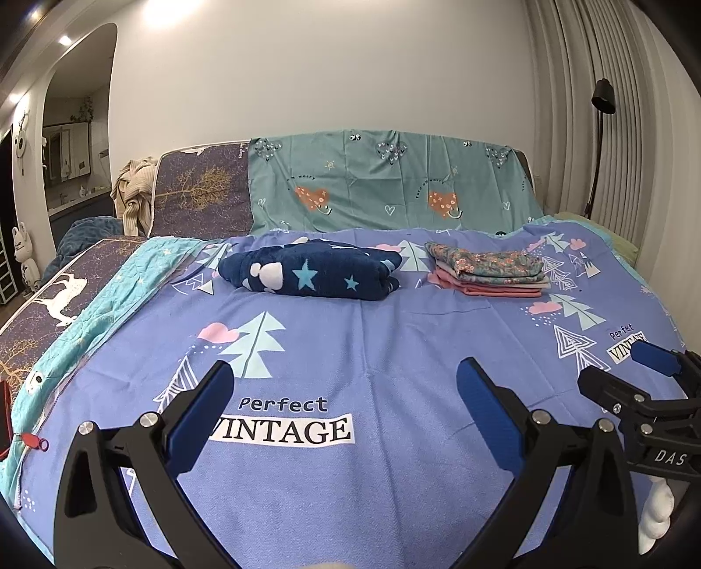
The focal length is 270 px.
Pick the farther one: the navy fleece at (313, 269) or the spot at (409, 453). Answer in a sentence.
Of the navy fleece at (313, 269) and the spot at (409, 453), the one farther from the camera is the navy fleece at (313, 269).
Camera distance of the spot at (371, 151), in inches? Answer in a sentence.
From the lens, the spot at (371, 151) is about 43.2 in away.
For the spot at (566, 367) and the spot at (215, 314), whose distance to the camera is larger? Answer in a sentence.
When the spot at (566, 367) and the spot at (215, 314) are compared by camera distance, the farther is the spot at (215, 314).
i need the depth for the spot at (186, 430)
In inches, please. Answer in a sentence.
From the lens, the spot at (186, 430) is about 2.6 in away.
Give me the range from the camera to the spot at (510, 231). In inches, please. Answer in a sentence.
The estimated depth of the spot at (510, 231) from the camera is 41.9 in.
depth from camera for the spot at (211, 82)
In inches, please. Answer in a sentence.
The camera is separated from the spot at (211, 82) by 39.0 in.
